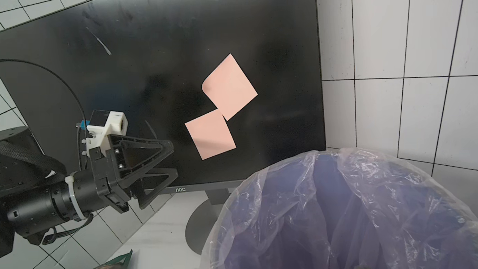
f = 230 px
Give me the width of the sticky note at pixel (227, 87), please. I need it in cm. 7.3
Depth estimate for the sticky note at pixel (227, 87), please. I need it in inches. 15.8
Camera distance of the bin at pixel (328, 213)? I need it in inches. 14.0
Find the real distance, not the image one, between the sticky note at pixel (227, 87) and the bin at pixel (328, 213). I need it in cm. 25.1
